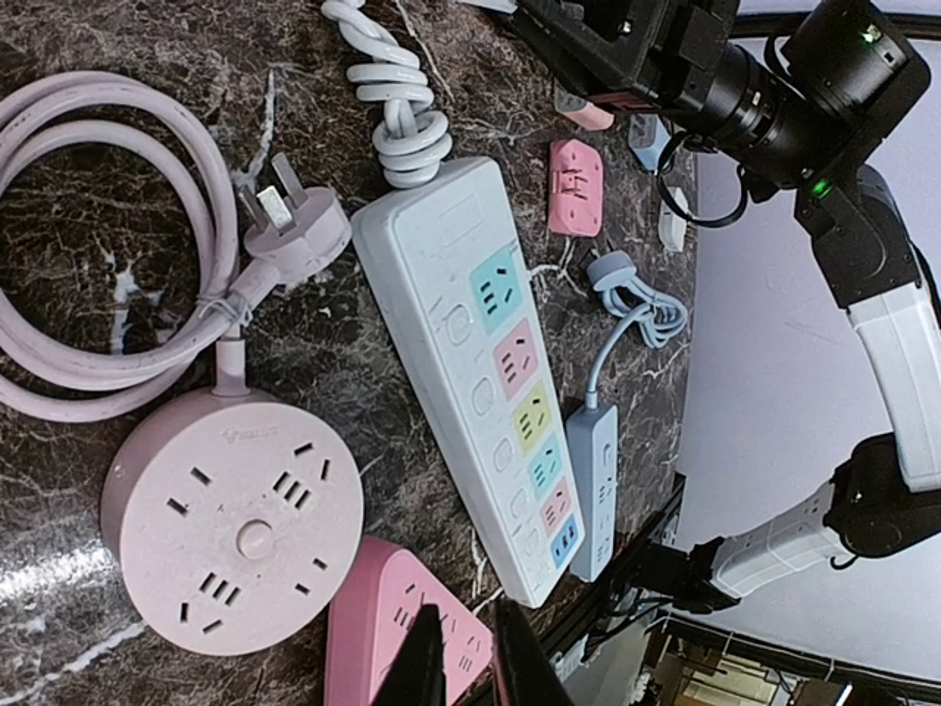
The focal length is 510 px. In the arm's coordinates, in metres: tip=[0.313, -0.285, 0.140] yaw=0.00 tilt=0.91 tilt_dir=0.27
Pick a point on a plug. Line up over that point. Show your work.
Plug: pixel (302, 228)
Spot straight below the gripper: (240, 485)
Offset right in the image: about 0.029 m
Offset up in the image: about 0.082 m
Image right, in the arm's axes = (cos(yaw), sin(yaw)) = (cos(0.00), sin(0.00)) = (1.000, 0.000)
Image up, in the arm's axes = (-sin(yaw), cos(yaw)) = (0.000, 1.000)
Move = offset right * image right + offset up * image up = 0.029 * (1.000, 0.000) + 0.082 * (0.000, 1.000) = (0.029, 0.082) m
New position = tip + move = (0.313, -0.285) + (0.029, 0.082) = (0.342, -0.203) m
Length of the move = sqrt(0.029^2 + 0.082^2) = 0.087 m
Lined up before moving (within 0.02 m)? 0.087 >= 0.02, so no
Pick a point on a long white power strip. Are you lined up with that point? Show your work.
Long white power strip: pixel (435, 243)
Spot straight below the gripper: (240, 485)
Offset right in the image: about 0.094 m
Offset up in the image: about 0.076 m
Image right, in the arm's axes = (cos(yaw), sin(yaw)) = (cos(0.00), sin(0.00)) = (1.000, 0.000)
Image up, in the arm's axes = (-sin(yaw), cos(yaw)) = (0.000, 1.000)
Move = offset right * image right + offset up * image up = 0.094 * (1.000, 0.000) + 0.076 * (0.000, 1.000) = (0.094, 0.076) m
New position = tip + move = (0.313, -0.285) + (0.094, 0.076) = (0.407, -0.209) m
Length of the move = sqrt(0.094^2 + 0.076^2) = 0.121 m
Lined up (within 0.02 m)? 0.121 >= 0.02, so no
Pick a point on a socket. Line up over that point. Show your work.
Socket: pixel (590, 427)
Spot straight below the gripper: (240, 485)
Offset right in the image: about 0.269 m
Offset up in the image: about -0.057 m, ignoring height (the point only appears above the landing spot because of the viewpoint)
Image right, in the arm's axes = (cos(yaw), sin(yaw)) = (cos(0.00), sin(0.00)) = (1.000, 0.000)
Image up, in the arm's axes = (-sin(yaw), cos(yaw)) = (0.000, 1.000)
Move = offset right * image right + offset up * image up = 0.269 * (1.000, 0.000) + (-0.057) * (0.000, 1.000) = (0.269, -0.057) m
New position = tip + move = (0.313, -0.285) + (0.269, -0.057) = (0.582, -0.342) m
Length of the move = sqrt(0.269^2 + (-0.057)^2) = 0.275 m
Lined up before moving (within 0.02 m)? 0.275 >= 0.02, so no
